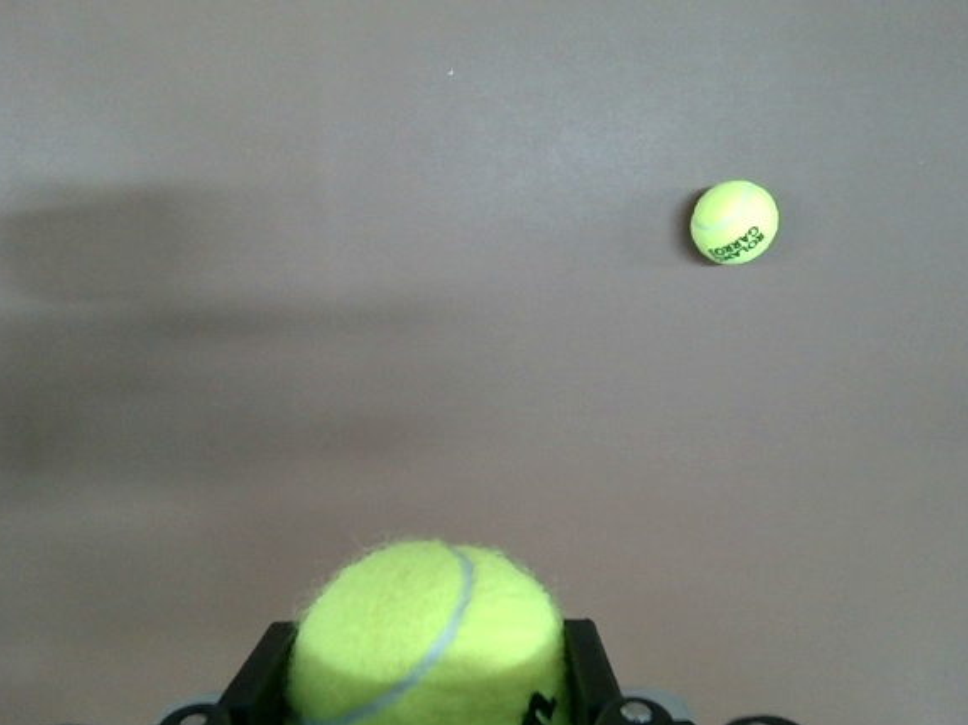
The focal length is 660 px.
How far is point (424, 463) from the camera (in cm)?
63.8
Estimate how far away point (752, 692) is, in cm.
72.5
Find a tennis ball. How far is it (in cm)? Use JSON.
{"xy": [428, 700], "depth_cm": 12.0}
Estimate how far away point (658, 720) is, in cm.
11.0
